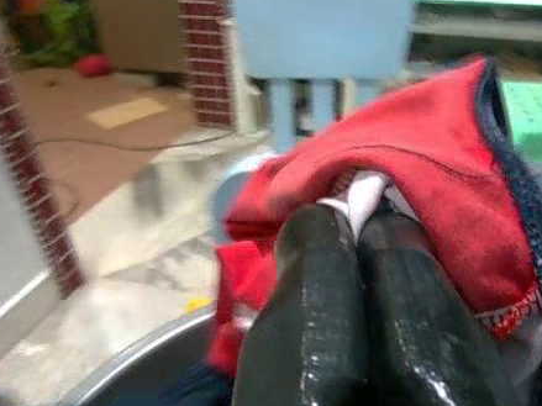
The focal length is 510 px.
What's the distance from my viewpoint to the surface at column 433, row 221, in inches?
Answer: 3.4 in
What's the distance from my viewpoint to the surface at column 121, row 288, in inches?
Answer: 44.8 in
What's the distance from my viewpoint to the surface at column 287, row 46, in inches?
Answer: 39.8 in
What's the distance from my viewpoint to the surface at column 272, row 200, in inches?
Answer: 4.9 in
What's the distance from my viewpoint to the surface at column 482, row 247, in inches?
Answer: 3.3 in
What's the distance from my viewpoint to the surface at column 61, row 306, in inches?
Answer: 43.6 in
